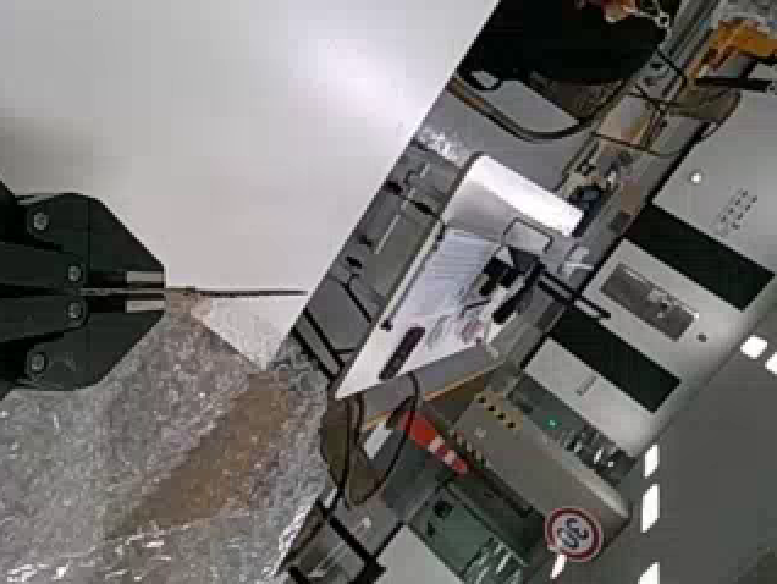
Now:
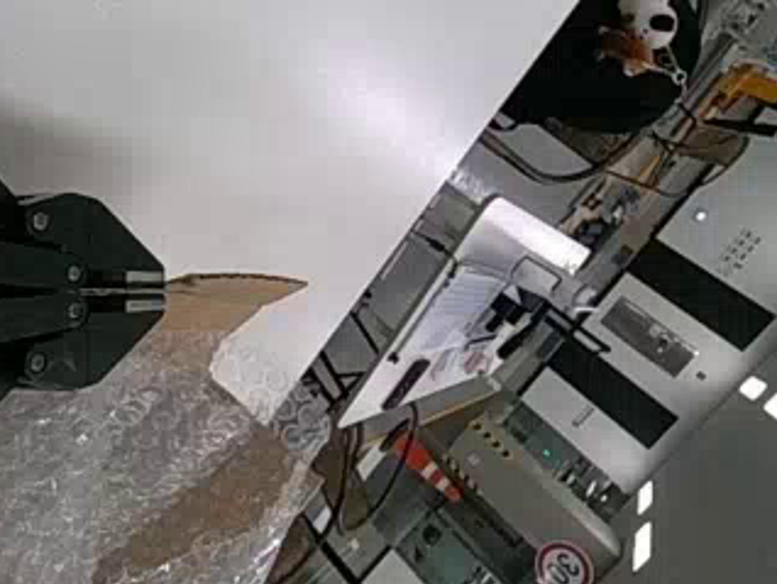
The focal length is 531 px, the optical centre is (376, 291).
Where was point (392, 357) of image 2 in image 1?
[385, 325]
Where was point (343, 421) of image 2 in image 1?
[341, 392]
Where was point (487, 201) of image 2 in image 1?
[472, 160]
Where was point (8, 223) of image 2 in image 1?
on the gripper
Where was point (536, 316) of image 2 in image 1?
[529, 278]
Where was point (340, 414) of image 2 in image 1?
[338, 385]
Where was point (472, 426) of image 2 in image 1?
[477, 400]
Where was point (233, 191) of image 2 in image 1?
[188, 133]
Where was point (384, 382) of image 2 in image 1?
[380, 351]
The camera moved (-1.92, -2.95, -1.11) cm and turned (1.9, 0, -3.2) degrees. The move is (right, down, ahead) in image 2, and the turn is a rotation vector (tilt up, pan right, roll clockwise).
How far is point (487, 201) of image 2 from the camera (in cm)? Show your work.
Match in image 1: (472, 160)
Lens distortion: small
With the camera's turn undone = (472, 160) rotated by (-1.9, 0, 3.2) degrees = (478, 184)
Shift in y = 184 - 201 = -17 px
Pixels from centre = 184 - 291 = -107 px
Depth = (focal length × move down - pixels from centre × move ahead) / shift = (531 × (-2.95) - (-107) × (-1.11)) / (-17) = (-1566.45 - 118.77) / (-17) = -1685.22 / (-17) = 99.1 cm
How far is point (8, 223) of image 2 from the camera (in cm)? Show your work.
Match in image 1: it moves with the camera, so can't triangulate
Depth ≈ 12.0 cm
